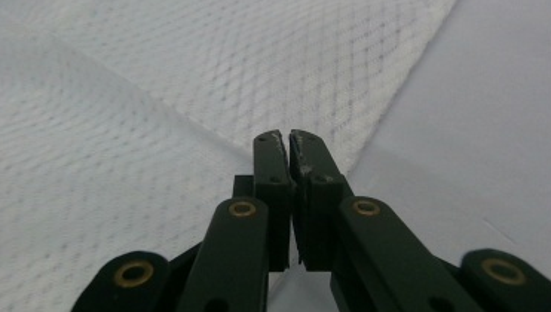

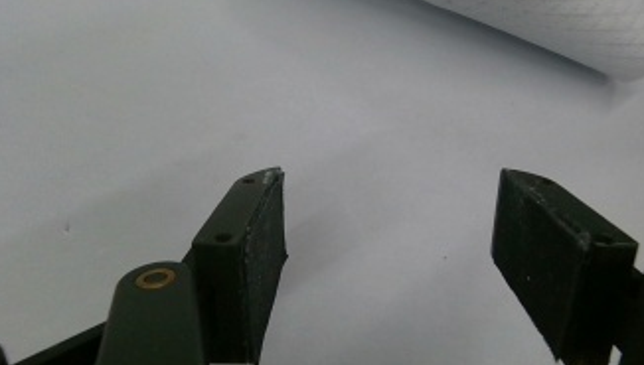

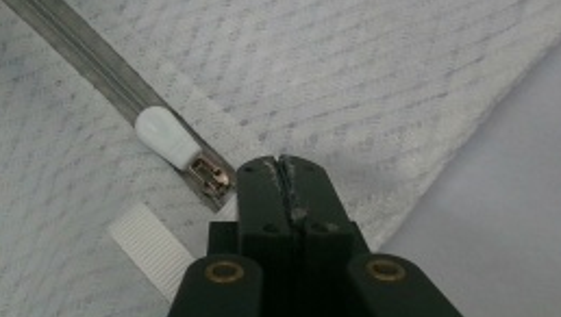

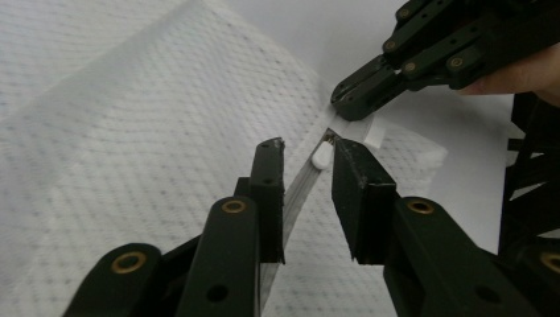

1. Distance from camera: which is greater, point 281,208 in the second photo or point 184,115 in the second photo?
Point 184,115 in the second photo.
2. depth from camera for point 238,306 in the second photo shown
7.4cm.
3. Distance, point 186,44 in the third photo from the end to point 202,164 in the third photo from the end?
4.7cm.
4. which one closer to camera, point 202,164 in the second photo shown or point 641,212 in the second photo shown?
Point 202,164 in the second photo shown.
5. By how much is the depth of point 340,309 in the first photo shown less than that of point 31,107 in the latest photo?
5.9cm.
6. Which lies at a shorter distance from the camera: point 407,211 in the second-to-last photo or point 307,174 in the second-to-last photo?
Point 307,174 in the second-to-last photo.
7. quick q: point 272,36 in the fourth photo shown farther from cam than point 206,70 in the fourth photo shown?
Yes.
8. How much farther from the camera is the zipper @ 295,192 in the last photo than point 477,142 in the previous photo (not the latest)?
4.5cm.
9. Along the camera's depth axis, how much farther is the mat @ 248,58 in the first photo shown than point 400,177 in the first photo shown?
2.8cm.
